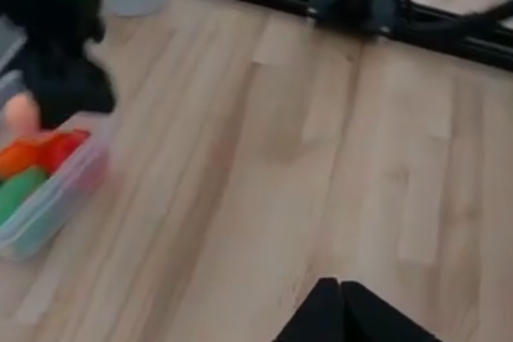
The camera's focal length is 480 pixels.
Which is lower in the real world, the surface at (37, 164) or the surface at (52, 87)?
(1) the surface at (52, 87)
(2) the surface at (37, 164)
2
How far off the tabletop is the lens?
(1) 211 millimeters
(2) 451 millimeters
2
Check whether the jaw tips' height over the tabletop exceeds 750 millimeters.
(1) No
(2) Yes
1
